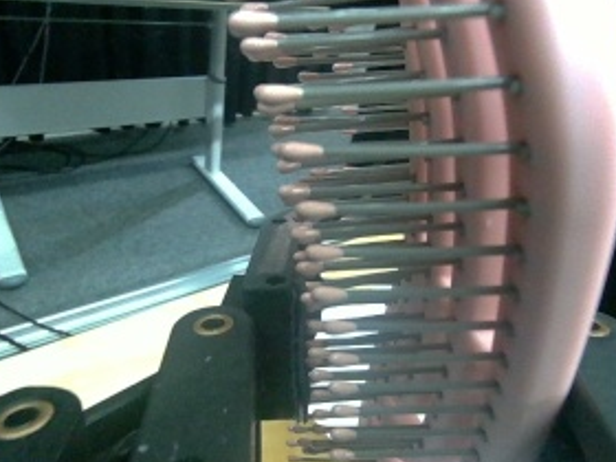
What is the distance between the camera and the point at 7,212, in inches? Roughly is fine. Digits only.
61
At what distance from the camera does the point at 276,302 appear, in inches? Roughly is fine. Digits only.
3
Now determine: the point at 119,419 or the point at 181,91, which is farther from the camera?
point at 181,91
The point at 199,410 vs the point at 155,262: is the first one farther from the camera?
no
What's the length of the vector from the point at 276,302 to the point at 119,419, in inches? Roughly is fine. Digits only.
1
